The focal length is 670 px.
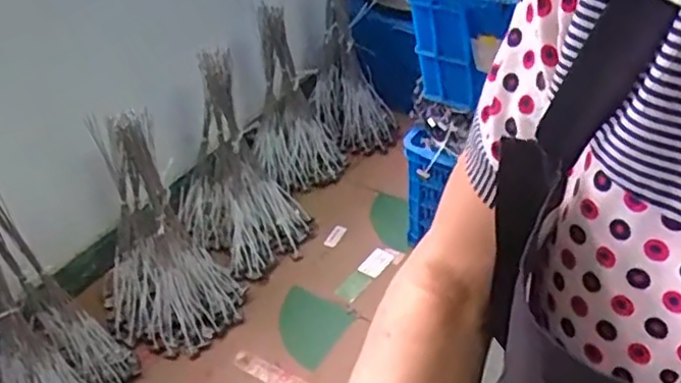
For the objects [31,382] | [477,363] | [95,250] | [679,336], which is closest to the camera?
[679,336]

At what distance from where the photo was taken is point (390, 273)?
1.81 m

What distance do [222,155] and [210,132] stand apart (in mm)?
89

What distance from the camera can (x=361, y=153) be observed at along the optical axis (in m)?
2.13

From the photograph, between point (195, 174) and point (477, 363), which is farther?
point (195, 174)

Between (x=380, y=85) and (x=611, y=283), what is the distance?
1926 mm

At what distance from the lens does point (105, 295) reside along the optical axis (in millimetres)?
1745

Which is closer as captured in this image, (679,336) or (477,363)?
(679,336)

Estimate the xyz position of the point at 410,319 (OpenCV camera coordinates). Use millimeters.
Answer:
(41, 74, 387)

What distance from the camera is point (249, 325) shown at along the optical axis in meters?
1.66

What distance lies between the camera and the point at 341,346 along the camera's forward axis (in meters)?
1.60

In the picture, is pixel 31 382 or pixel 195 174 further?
pixel 195 174

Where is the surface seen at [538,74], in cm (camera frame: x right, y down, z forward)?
(9.2, -5.4, 31.0)

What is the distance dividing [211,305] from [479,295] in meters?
1.40

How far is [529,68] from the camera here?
1.041 feet

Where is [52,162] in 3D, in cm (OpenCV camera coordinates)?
(-63.1, -6.4, 146.0)

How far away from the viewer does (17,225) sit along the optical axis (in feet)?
4.62

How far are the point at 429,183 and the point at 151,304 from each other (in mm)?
755

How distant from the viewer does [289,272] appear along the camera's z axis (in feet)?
5.91

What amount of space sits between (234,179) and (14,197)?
1.934 ft

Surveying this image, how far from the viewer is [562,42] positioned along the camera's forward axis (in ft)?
0.93

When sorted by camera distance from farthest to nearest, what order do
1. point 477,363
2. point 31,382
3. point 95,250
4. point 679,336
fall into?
1. point 95,250
2. point 31,382
3. point 477,363
4. point 679,336

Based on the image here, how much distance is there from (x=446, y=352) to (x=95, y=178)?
4.362 ft
